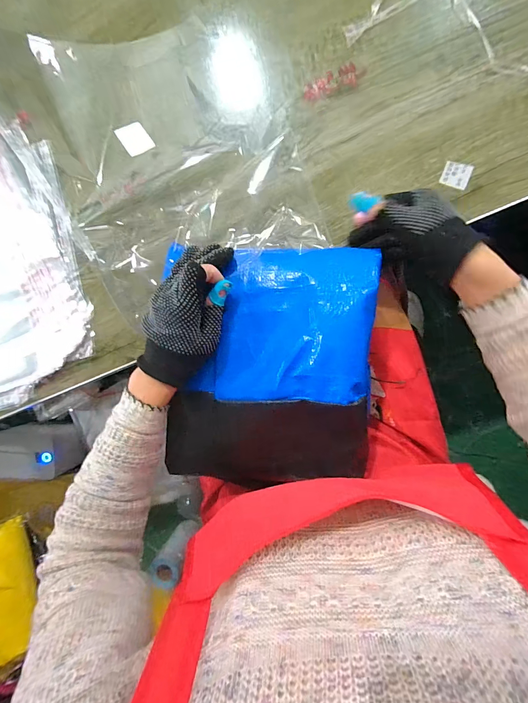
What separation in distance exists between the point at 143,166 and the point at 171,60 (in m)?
0.134

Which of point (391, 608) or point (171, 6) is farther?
point (171, 6)

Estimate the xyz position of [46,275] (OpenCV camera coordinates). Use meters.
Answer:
(-0.303, -0.105, 0.462)

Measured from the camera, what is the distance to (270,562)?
0.232 meters

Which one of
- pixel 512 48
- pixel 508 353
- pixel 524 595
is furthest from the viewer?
pixel 512 48

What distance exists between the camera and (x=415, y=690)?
14.6cm

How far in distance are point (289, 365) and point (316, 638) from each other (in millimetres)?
213

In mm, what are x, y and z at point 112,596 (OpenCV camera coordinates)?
(-124, 201, 272)

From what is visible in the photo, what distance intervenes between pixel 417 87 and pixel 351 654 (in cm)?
52.2

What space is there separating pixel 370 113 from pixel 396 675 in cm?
49.4

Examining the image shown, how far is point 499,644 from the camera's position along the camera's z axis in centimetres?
16.0

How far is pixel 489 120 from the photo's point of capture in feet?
1.226

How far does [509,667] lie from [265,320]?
28.9cm

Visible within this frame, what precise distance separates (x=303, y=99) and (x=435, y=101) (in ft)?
0.500

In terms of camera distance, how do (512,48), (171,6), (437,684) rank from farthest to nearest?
(171,6)
(512,48)
(437,684)

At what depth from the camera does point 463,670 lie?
15.1 cm

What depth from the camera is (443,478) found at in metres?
0.311

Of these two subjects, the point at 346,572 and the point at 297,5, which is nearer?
the point at 346,572

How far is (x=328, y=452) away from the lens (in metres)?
0.363

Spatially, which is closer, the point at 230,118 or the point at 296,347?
the point at 296,347

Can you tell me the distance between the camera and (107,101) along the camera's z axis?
1.465 feet

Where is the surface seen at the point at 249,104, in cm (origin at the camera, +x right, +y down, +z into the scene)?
(-1.8, -30.7, 41.3)

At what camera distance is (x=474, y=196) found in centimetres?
38.0
